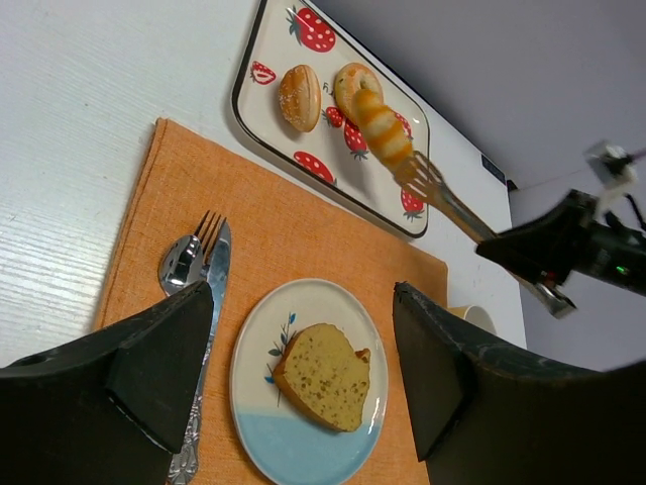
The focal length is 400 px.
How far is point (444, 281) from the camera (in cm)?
60.2
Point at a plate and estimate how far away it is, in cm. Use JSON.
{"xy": [290, 449], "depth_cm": 36.8}
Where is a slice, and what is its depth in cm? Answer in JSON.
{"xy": [321, 374], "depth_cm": 38.5}
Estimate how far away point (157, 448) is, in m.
0.099
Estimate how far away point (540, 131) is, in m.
0.801
